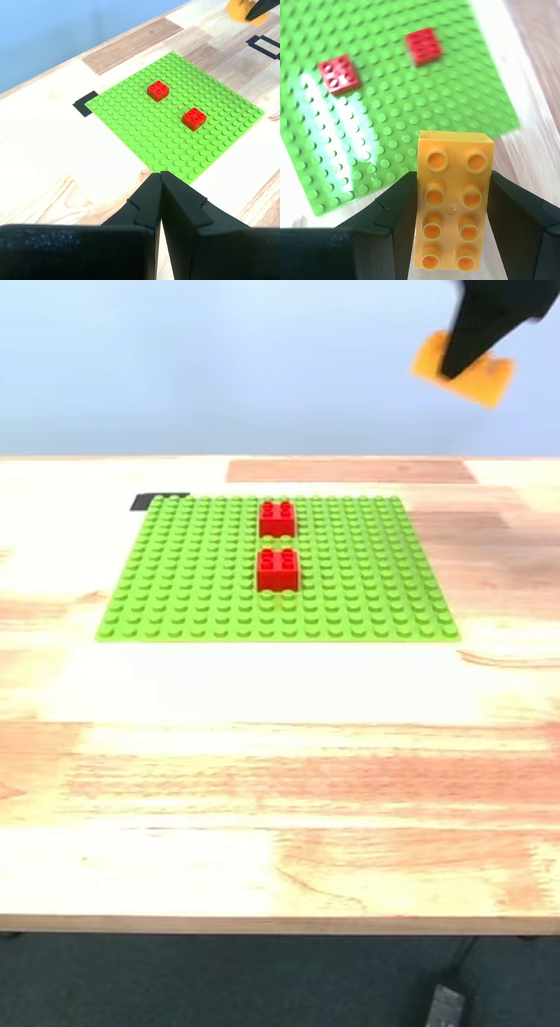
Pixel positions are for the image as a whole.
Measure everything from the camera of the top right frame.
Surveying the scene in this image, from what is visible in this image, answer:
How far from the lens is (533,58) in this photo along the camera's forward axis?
291 mm

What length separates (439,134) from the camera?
10.9 centimetres

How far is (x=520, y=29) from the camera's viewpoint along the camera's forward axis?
0.291 m

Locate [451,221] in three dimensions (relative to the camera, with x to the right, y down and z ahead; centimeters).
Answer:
(1.4, 3.7, 10.3)

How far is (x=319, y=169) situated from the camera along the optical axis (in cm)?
25.3

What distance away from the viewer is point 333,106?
10.06 inches

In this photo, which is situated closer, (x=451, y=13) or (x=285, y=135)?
(x=285, y=135)

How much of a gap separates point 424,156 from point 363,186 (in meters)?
0.177

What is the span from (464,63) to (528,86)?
8.9 cm

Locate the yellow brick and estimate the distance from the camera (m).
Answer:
[453,204], 0.101 m

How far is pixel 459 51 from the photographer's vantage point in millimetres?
278

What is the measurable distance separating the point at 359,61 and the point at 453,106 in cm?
11.9

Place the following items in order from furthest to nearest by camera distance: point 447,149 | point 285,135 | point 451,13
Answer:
point 451,13
point 285,135
point 447,149

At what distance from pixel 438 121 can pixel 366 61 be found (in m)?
0.107

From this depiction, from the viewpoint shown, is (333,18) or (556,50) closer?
(333,18)

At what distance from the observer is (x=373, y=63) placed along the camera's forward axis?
0.264m

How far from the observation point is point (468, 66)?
27.8 cm

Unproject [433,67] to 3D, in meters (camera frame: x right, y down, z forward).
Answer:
(0.016, -0.085, 0.270)
